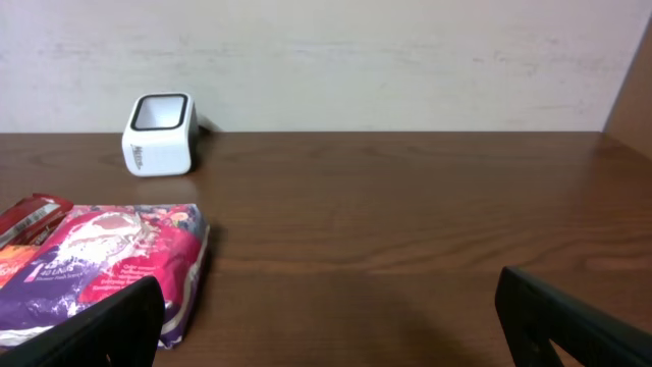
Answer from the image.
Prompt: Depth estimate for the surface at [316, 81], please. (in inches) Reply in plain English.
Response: The surface at [316, 81] is at a depth of 22.3 inches.

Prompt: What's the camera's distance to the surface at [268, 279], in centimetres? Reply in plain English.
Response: The surface at [268, 279] appears at a camera distance of 31.2 centimetres.

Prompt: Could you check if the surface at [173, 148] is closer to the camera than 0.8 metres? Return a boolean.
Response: true

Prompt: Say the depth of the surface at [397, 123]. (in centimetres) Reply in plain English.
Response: The depth of the surface at [397, 123] is 61.0 centimetres.

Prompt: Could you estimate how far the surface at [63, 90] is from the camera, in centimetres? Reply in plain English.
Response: The surface at [63, 90] appears at a camera distance of 56.6 centimetres.

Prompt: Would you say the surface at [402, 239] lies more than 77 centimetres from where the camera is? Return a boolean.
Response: false

